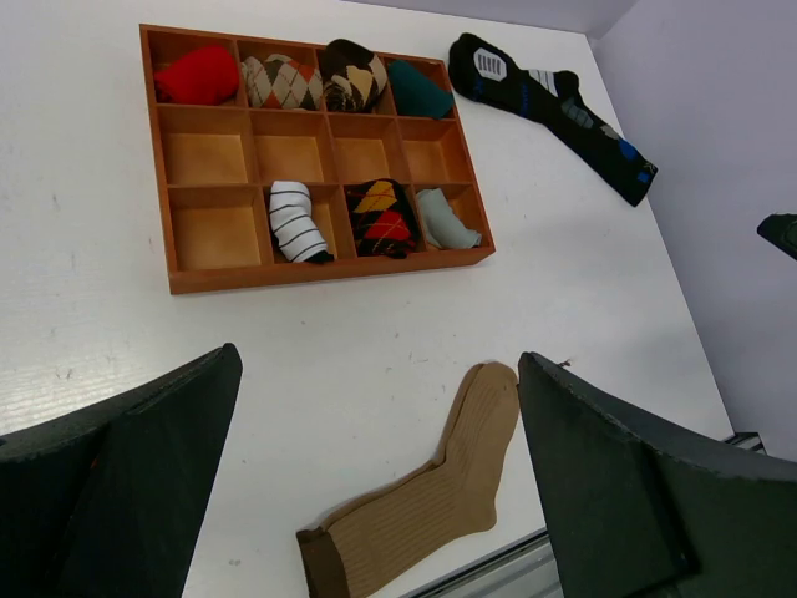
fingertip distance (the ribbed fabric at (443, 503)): 41 cm
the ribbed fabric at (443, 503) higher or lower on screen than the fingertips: lower
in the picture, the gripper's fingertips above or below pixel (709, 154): below
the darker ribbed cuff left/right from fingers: left: 6 cm
